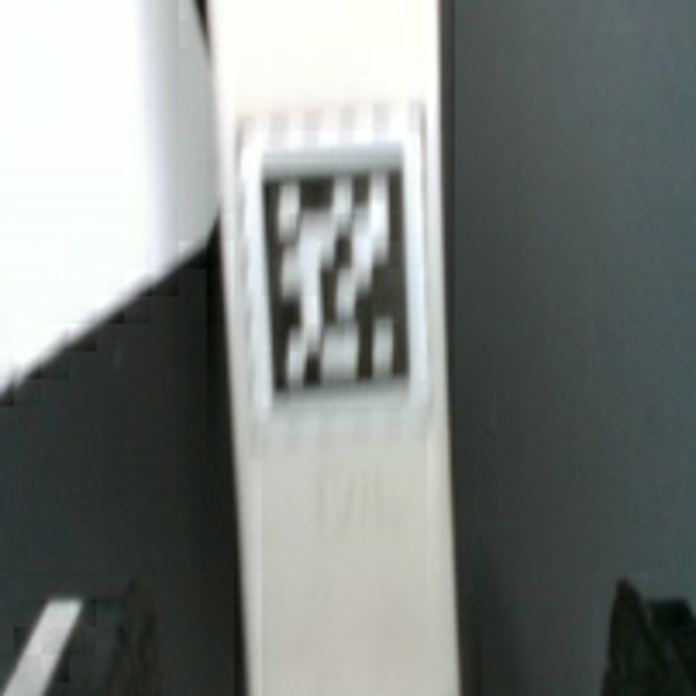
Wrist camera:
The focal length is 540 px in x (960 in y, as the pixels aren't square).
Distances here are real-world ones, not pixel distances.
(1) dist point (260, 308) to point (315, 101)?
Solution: 0.7 inches
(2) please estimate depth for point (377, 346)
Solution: 3.0 inches
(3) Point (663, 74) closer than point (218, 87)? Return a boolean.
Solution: false
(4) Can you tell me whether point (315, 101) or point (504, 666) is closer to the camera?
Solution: point (315, 101)
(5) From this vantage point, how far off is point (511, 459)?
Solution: 4.3 inches
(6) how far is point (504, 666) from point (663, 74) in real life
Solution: 2.9 inches
